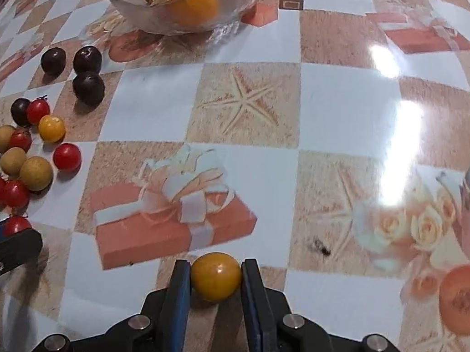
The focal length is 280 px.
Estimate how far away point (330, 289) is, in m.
0.124
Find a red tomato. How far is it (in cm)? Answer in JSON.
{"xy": [67, 156], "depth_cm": 16.7}
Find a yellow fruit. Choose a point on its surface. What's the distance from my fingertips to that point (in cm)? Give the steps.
Where the fingertips would meet: at (216, 276), depth ≈ 12.9 cm
Yellow fruit: at (214, 273), depth ≈ 11.2 cm
Forward = object depth - fingertip depth = 11.2 - 12.9 = -1.7 cm
Right of the fingertips ≈ -0.1 cm
Down from the fingertips ≈ -0.6 cm
Total distance = sqrt(forward^2 + right^2 + down^2) = sqrt((-1.7)^2 + (-0.1)^2 + (-0.6)^2) = 1.8 cm
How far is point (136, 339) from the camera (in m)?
0.068
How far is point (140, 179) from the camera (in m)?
0.165
